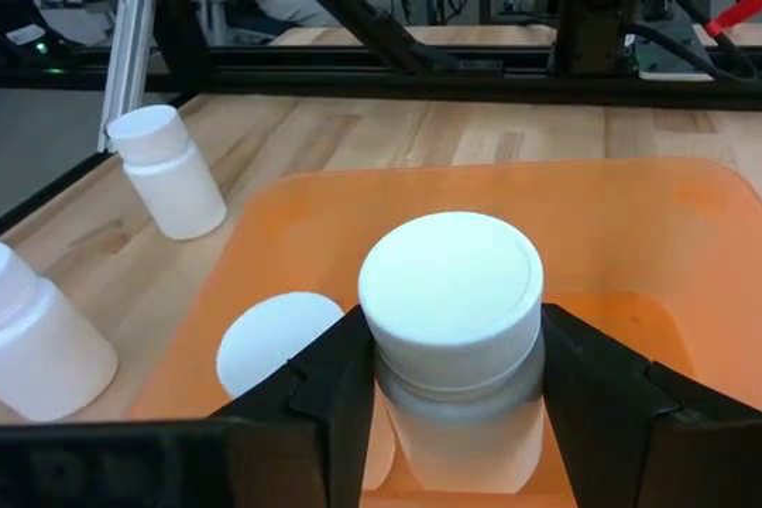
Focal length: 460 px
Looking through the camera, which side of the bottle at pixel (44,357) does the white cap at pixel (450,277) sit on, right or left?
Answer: Right.
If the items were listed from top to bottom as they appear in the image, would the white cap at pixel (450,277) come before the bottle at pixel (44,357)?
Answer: Yes.
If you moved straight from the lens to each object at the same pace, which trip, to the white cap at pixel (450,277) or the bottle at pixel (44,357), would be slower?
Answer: The bottle.
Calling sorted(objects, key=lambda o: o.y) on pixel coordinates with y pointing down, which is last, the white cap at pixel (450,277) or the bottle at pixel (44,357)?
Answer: The bottle.
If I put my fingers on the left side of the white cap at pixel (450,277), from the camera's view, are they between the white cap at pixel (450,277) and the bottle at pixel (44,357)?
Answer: Yes.
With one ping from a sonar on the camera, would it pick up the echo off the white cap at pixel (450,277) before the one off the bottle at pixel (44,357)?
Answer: Yes.
